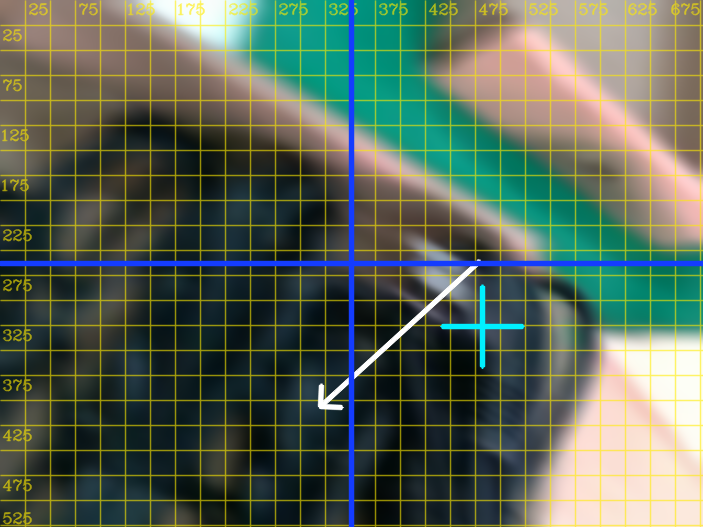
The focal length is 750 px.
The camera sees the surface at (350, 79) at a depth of 29.1 centimetres.
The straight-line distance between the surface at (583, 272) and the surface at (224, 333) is 19.7 centimetres.
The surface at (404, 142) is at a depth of 29.9 centimetres.
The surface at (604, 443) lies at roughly 28.8 centimetres from the camera.
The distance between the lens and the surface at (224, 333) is 20.8 centimetres.
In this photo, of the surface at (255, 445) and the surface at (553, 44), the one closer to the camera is the surface at (255, 445).
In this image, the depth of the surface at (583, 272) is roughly 34.3 centimetres.
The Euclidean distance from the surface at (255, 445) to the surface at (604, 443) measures 14.8 centimetres.
